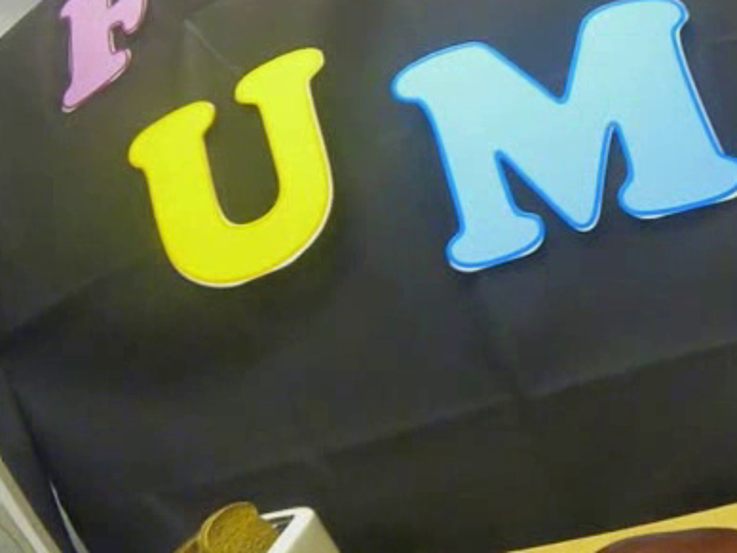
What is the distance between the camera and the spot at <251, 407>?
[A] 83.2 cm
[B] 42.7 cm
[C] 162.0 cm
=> A
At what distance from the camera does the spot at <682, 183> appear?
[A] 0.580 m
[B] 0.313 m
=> A
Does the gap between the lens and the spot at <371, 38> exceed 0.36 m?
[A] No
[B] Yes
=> B
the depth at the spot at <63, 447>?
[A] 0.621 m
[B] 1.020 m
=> B
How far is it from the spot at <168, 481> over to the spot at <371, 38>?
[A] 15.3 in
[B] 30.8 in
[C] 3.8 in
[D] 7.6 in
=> B
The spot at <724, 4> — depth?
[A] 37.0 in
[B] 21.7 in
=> B
